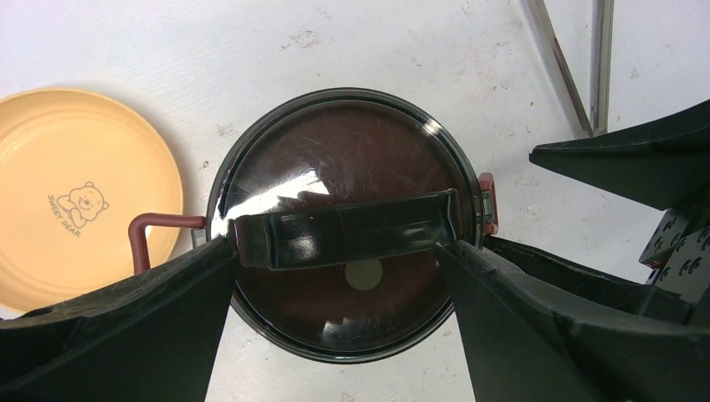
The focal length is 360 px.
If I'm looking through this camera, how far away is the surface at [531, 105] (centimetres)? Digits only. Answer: 39.3
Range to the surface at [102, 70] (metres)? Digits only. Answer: 0.338
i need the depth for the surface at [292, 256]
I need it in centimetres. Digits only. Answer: 14.3
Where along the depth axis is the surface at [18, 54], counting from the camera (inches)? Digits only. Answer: 12.9
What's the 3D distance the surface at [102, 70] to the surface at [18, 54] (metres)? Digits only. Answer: 0.071
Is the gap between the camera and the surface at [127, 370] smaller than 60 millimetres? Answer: No
